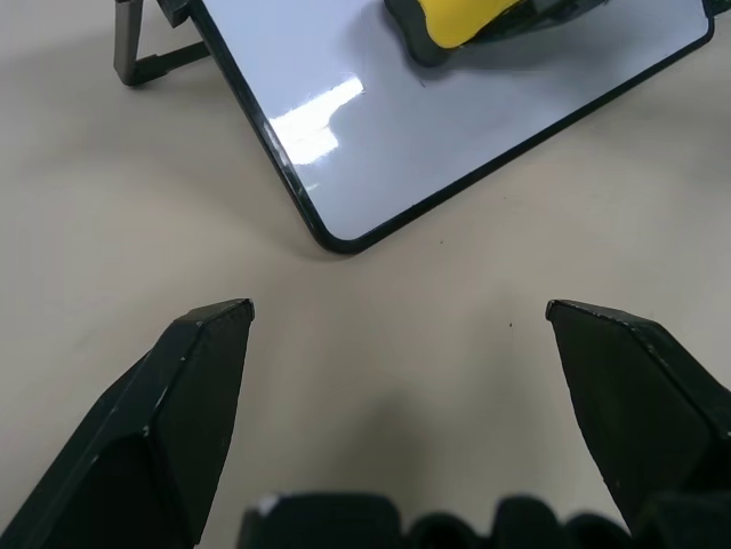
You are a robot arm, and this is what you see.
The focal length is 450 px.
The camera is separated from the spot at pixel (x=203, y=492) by 7 centimetres.
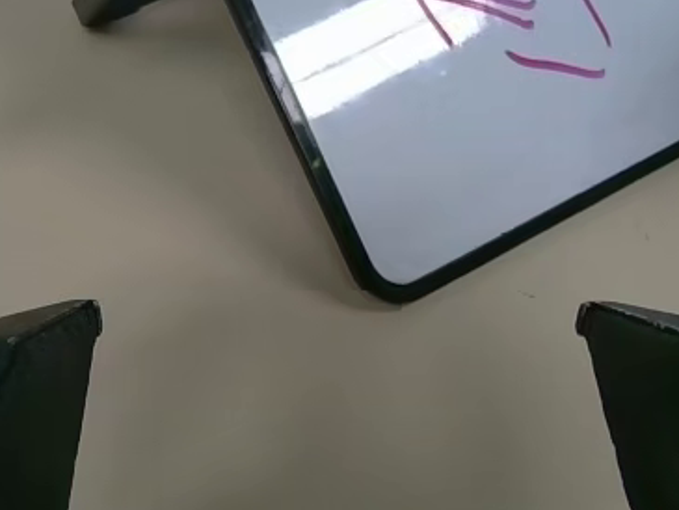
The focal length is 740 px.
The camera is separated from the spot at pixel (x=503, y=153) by 20 centimetres.
